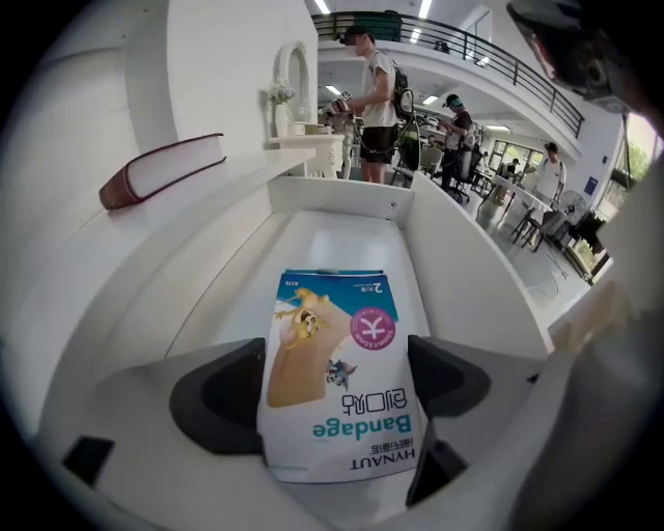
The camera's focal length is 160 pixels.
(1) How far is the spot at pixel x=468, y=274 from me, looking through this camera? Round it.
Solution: 11 centimetres
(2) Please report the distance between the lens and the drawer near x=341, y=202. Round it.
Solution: 29 centimetres
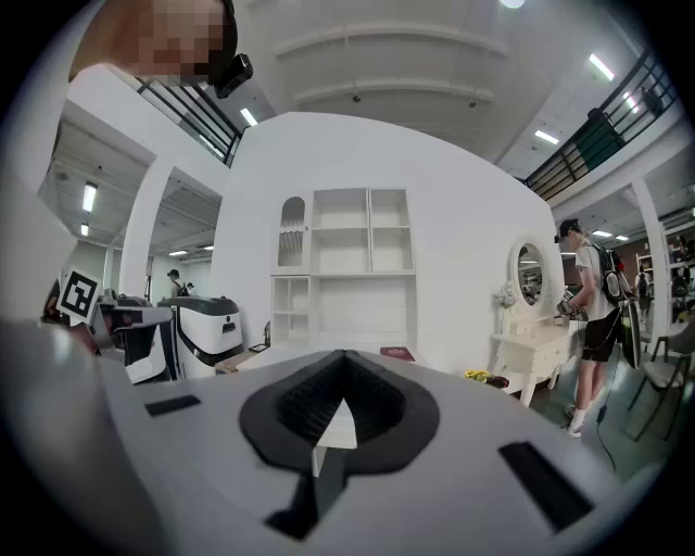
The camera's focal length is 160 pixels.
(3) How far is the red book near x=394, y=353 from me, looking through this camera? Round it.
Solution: 85 centimetres
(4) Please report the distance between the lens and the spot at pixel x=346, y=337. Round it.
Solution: 124 centimetres
